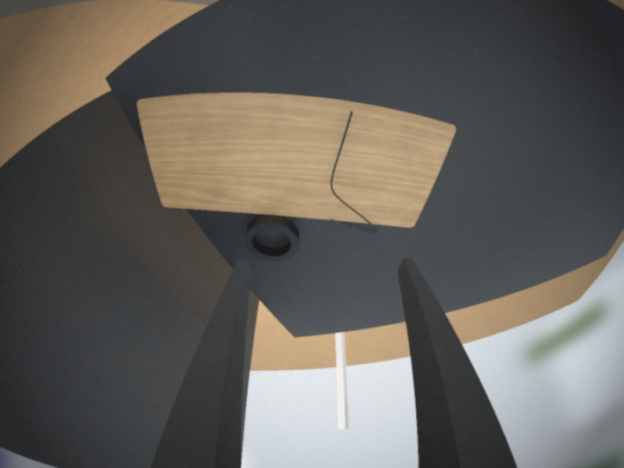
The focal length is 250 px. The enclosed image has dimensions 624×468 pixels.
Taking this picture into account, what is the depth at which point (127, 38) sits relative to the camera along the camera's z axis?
81.0cm

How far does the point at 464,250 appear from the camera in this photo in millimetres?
530

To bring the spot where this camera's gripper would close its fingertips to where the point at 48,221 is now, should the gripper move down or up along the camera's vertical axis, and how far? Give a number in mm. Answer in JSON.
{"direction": "up", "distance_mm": 37}

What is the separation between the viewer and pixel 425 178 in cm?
39.7

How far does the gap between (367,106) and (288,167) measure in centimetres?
15.4

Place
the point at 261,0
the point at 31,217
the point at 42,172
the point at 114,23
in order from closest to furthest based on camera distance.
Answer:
the point at 261,0 < the point at 31,217 < the point at 42,172 < the point at 114,23

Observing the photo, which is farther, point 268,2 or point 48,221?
point 48,221

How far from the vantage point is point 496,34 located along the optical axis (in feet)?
0.69

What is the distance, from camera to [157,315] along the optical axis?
502mm

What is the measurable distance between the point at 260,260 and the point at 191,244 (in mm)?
278

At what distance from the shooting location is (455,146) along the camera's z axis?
351mm

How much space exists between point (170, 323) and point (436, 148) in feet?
2.23

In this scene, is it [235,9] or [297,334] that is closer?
[235,9]

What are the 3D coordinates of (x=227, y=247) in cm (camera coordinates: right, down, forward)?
(-18.2, 2.9, 52.7)

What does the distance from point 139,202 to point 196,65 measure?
1.277 feet

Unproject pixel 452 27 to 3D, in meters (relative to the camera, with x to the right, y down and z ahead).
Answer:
(0.186, -0.273, 0.221)

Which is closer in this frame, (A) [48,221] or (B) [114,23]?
(A) [48,221]

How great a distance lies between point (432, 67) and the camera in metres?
0.27

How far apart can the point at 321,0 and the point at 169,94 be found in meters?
0.25

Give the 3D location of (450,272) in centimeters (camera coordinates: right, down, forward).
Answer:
(35.9, 10.0, 59.0)

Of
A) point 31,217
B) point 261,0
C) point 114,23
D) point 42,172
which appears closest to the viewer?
point 261,0

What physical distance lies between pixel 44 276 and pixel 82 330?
119mm

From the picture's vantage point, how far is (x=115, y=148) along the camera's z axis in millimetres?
447

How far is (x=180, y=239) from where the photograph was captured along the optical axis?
25.59 inches

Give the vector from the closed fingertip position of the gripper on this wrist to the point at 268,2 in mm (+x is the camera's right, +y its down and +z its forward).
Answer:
(-60, -297, 93)

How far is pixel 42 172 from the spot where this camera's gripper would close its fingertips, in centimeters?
52.0
